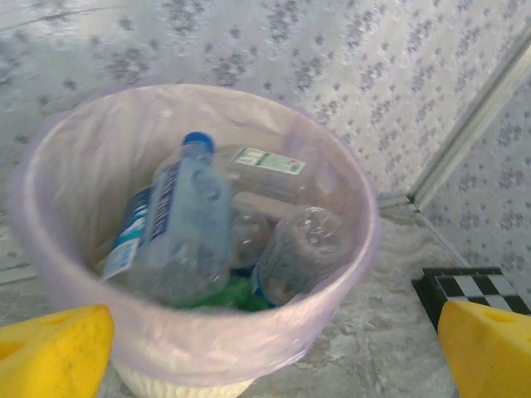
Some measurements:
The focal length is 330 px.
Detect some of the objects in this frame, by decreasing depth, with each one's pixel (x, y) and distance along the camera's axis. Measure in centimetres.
- black white checkered box: [492, 290]; 58.3 cm
- clear plastic bottle: [277, 177]; 36.6 cm
- clear plastic bottle: [251, 230]; 29.1 cm
- green plastic bottle: [238, 293]; 25.8 cm
- clear plastic bottle: [304, 249]; 24.2 cm
- clear plastic bottle: [182, 258]; 21.9 cm

